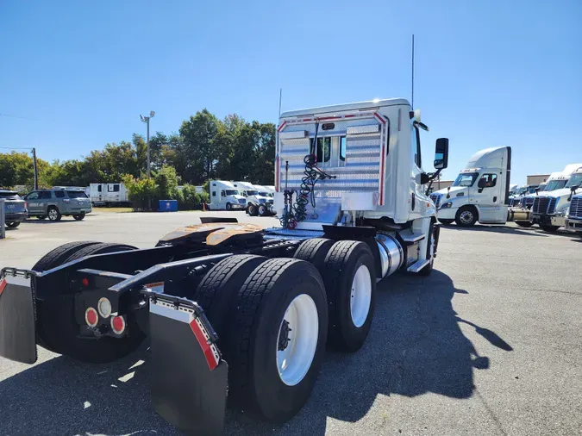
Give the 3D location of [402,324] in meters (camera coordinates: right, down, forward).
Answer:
(1.37, 1.31, 4.57)

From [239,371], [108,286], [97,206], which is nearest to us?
[239,371]

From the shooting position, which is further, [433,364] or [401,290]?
[401,290]

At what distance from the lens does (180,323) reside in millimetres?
1922

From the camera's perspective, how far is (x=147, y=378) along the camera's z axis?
122 inches

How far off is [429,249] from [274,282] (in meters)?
5.68

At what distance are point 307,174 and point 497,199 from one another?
51.1 ft

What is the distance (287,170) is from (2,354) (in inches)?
169

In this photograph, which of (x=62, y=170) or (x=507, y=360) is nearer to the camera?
(x=507, y=360)

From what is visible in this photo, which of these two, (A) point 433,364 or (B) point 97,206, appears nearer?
(A) point 433,364

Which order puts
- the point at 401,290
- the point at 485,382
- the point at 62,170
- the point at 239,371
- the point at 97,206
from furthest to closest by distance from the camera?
the point at 62,170 → the point at 97,206 → the point at 401,290 → the point at 485,382 → the point at 239,371

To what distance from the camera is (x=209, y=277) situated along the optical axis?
8.11ft

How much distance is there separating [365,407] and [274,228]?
3.15 metres

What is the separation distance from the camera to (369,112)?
17.8 ft

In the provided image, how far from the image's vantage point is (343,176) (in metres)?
5.67

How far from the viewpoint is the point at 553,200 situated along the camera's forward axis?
16797 millimetres

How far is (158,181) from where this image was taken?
39219 mm

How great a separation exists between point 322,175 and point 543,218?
52.2ft

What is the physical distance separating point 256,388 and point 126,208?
43.0m

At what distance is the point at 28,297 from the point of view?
8.43 ft

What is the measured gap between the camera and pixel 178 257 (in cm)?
414

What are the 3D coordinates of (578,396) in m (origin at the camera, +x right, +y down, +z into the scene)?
(2.28, 1.42, 2.95)

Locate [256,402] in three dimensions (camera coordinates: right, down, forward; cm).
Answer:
(-20, 107, 215)
